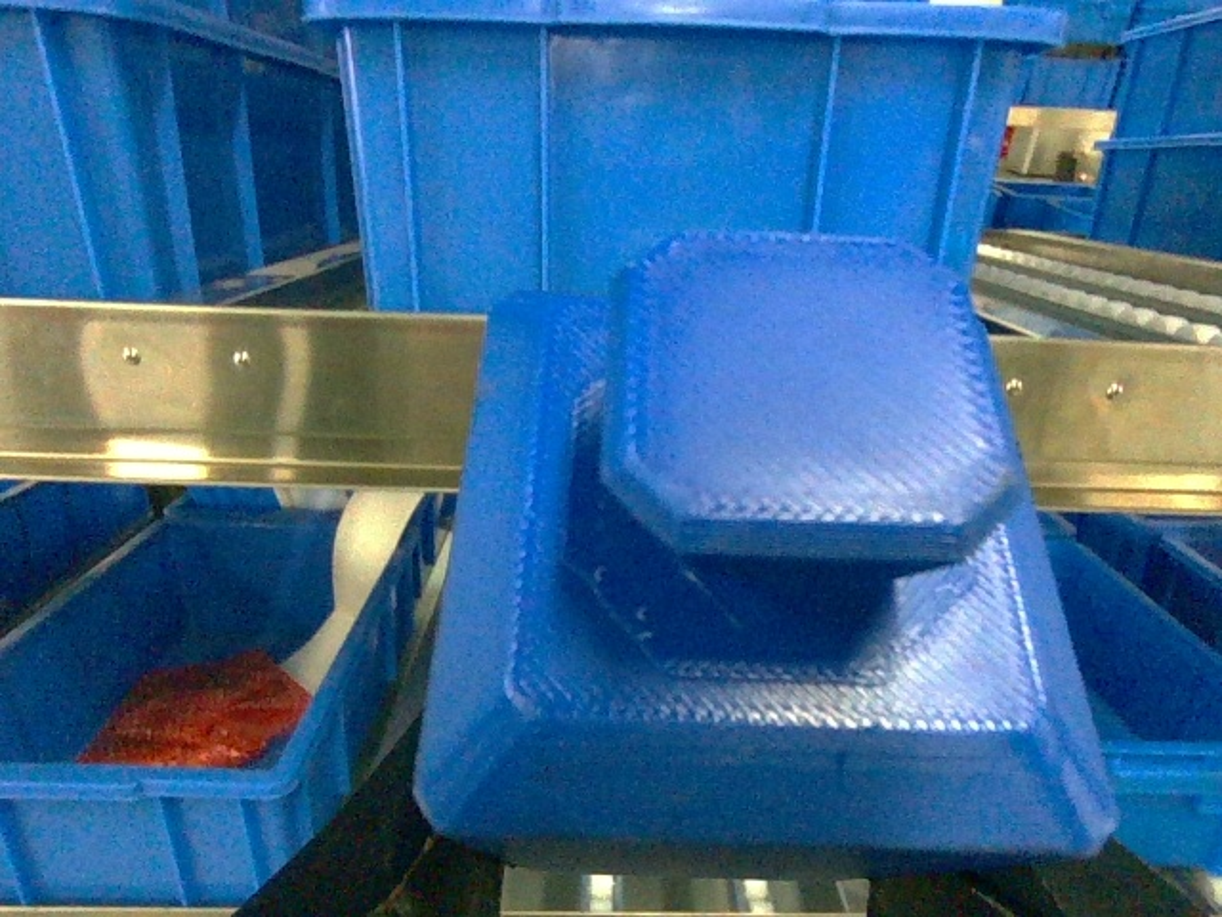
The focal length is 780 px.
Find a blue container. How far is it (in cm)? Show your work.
Position in the image: (537, 142)
Endpoints: (354, 155), (995, 155)
Apparent size = 995 - 354 = 641 px
Physical size: about 31.4 cm
Depth = focal length * physical size / apparent size = 780 * 31.4 / 641 = 38.2 cm
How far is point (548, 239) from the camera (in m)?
0.386
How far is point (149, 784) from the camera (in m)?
0.599
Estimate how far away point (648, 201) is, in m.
0.380
